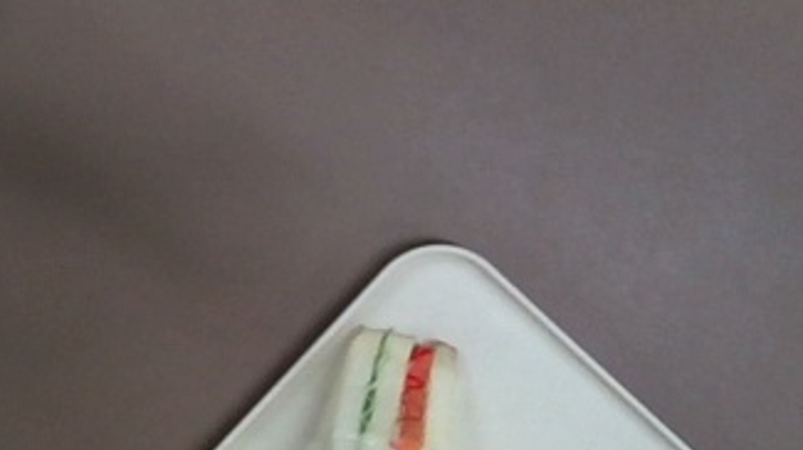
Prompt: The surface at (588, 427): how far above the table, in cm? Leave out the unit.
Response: 0

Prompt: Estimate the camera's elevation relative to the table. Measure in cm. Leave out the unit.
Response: 44

